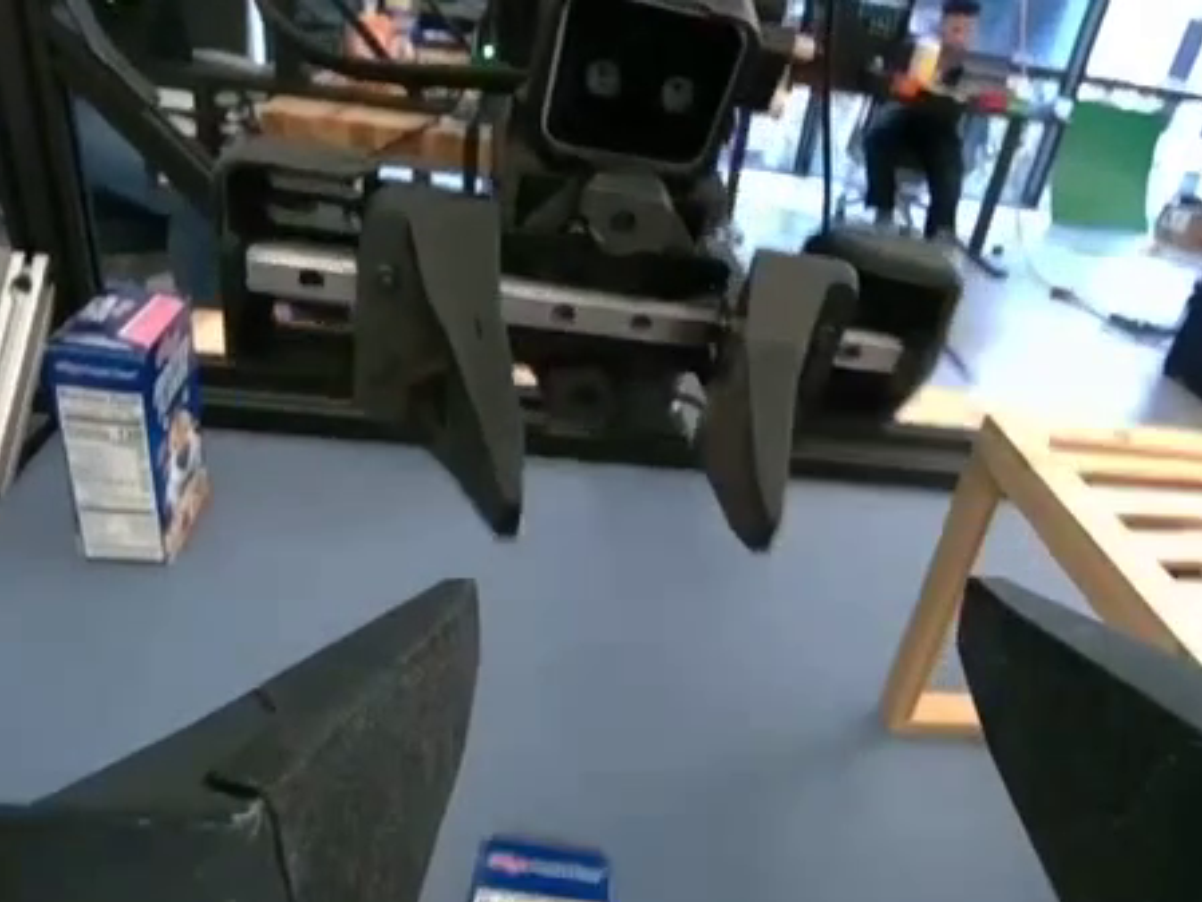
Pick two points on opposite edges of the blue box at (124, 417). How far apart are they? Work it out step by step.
True size ≈ 13.2 cm
Opposite edges: (112, 287), (139, 559)
Size in pixels = √((139 - 112)² + (559 - 287)²) = 273 px
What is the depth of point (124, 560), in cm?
43.5
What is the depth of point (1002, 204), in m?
4.295
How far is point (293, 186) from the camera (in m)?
0.198
